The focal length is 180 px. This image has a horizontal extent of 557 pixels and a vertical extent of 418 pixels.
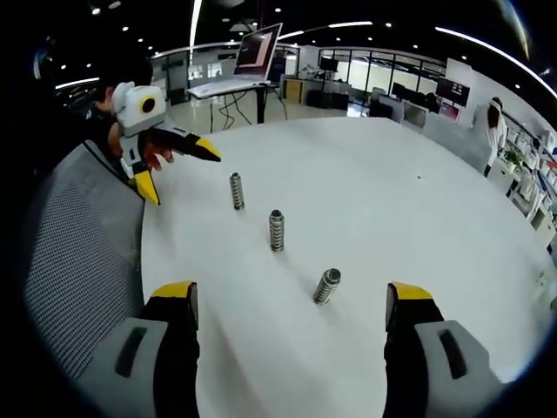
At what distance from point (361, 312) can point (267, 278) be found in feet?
0.358

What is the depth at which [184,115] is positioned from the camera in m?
3.191

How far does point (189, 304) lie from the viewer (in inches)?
3.05

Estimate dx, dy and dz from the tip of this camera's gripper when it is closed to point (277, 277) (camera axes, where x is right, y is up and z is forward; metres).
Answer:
(-0.013, -0.016, 0.067)

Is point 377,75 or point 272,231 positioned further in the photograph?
point 377,75

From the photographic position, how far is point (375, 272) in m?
0.195

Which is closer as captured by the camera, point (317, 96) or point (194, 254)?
point (194, 254)

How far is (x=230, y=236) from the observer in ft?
0.768

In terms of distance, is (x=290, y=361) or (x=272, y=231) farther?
(x=272, y=231)

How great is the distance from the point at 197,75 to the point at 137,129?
5.170 m

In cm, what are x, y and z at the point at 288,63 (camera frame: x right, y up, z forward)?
(9.9, 423.5, 426.2)

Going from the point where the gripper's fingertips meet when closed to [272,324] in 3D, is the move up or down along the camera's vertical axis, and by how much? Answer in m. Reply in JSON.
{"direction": "down", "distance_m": 0.051}

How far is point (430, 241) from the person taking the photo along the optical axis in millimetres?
228

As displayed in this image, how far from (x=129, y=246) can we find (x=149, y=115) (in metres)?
0.194

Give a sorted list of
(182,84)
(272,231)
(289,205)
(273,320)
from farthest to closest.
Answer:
(182,84)
(289,205)
(272,231)
(273,320)

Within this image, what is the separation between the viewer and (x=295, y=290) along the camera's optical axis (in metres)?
0.180

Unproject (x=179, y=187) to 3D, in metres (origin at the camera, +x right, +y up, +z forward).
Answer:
(-0.204, 0.036, 0.314)

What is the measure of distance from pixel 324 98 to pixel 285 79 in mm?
1221

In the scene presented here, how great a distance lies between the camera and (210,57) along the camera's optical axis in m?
3.347

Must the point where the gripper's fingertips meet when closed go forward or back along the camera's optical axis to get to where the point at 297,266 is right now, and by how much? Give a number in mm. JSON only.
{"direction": "forward", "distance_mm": 77}

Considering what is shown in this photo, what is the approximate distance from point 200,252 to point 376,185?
0.336 meters

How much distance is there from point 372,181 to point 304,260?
241 mm

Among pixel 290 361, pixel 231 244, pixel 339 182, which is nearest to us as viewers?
pixel 290 361

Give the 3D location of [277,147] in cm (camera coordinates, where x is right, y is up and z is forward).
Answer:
(-2.0, 14.9, 45.3)

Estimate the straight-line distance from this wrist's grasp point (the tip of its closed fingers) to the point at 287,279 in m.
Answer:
0.068

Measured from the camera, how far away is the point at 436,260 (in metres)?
0.199

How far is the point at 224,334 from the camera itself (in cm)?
13.8
